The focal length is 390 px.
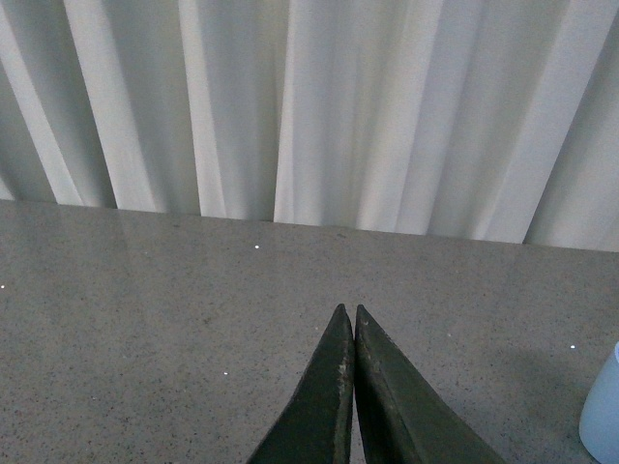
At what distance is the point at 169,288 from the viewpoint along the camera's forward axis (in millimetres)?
519

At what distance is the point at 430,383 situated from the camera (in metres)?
0.40

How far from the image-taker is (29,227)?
0.66m

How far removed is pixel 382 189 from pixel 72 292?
18.27 inches

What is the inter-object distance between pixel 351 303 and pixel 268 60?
35.7 cm

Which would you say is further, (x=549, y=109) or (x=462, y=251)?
(x=462, y=251)

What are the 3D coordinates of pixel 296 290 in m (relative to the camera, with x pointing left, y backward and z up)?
(0.017, -0.521, -0.071)

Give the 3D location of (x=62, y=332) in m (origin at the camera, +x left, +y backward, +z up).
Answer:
(0.287, -0.445, -0.110)

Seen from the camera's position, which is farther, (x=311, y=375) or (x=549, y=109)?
(x=549, y=109)

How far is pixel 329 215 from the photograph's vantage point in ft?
2.17

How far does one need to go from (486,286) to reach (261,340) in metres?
0.32

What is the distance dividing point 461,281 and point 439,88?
27.0 centimetres

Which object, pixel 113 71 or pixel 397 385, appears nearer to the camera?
pixel 397 385

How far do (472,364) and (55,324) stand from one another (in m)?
0.48

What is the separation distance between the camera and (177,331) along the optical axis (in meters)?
0.45

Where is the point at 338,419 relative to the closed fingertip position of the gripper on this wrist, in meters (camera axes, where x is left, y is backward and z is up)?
(0.004, 0.039, -0.008)

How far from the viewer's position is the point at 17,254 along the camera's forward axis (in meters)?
0.58

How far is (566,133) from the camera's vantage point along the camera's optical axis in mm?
535

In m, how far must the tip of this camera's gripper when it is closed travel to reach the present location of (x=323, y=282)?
0.44

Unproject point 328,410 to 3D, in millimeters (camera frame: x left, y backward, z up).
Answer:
(-3, -64, -29)

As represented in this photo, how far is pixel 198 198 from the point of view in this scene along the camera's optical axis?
677 mm

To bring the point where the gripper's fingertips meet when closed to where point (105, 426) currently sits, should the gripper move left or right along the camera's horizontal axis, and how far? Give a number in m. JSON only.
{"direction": "left", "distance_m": 0.193}

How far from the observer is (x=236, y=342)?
43.7 centimetres

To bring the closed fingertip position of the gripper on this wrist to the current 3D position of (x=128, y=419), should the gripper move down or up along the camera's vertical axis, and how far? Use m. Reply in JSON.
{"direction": "down", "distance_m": 0.146}

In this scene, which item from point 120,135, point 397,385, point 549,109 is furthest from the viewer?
point 120,135

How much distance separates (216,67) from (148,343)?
0.36m

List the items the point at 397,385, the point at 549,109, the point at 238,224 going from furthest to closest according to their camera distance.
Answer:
the point at 238,224
the point at 549,109
the point at 397,385
